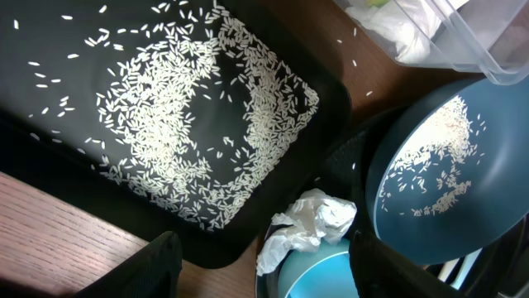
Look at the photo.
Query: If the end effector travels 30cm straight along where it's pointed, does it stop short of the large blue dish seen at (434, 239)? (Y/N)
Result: N
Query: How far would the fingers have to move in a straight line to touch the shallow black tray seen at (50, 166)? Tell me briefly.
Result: My estimate: 18.8cm.
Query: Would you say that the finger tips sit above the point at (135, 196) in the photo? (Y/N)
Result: N.
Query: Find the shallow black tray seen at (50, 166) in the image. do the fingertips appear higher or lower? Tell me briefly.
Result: In the image, the fingertips appear lower than the shallow black tray seen at (50, 166).
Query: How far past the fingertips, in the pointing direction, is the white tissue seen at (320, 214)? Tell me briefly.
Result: About 12.0cm, forward only.
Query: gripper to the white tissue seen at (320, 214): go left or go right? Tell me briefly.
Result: Should be right.
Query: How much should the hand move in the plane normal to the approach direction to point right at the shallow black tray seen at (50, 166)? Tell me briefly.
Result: It's 15.8cm left and 2.5cm down.
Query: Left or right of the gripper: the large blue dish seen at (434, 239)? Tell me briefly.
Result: Looks like right.
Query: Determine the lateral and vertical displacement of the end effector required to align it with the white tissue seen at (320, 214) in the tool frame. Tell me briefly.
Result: The gripper should go 4.9cm right and 8.6cm down.
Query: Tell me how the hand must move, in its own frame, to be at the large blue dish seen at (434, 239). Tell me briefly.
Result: Move 19.0cm right, 15.0cm down and 15.5cm forward.
